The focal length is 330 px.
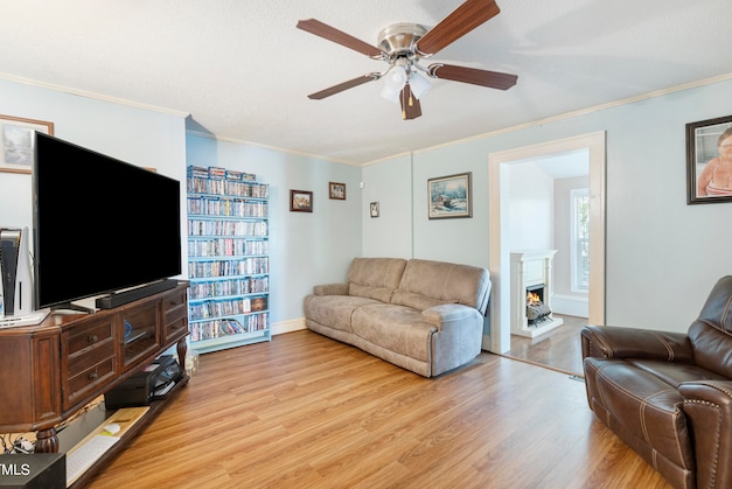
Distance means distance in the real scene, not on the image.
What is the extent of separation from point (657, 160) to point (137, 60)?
12.5ft

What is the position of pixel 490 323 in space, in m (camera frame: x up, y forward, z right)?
(-0.88, 3.66, 1.38)

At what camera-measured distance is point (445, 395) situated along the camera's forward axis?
263 centimetres

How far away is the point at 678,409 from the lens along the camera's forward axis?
1488mm

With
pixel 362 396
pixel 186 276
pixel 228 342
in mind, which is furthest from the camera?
pixel 228 342

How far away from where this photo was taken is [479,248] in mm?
3751

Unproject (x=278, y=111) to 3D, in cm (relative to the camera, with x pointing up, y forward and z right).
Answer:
(119, 296, -79)

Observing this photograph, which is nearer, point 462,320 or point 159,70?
point 159,70

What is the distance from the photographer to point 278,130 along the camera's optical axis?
3499 millimetres

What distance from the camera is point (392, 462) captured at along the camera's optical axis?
1833mm

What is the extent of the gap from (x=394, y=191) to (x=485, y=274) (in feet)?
6.15

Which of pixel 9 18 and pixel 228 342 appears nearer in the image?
pixel 9 18

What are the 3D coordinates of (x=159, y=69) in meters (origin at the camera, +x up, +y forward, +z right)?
(1.17, 2.20, -1.38)

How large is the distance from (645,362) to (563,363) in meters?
1.30

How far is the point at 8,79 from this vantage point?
2291 millimetres

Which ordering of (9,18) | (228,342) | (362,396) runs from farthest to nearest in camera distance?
(228,342), (362,396), (9,18)

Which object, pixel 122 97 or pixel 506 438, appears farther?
pixel 122 97

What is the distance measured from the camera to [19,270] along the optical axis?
1539mm

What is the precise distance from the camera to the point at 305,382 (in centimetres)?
287

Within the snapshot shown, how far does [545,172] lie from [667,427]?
469 centimetres

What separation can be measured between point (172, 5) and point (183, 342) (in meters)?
2.44

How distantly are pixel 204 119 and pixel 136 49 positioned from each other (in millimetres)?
1217

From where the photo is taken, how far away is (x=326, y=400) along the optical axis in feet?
8.32
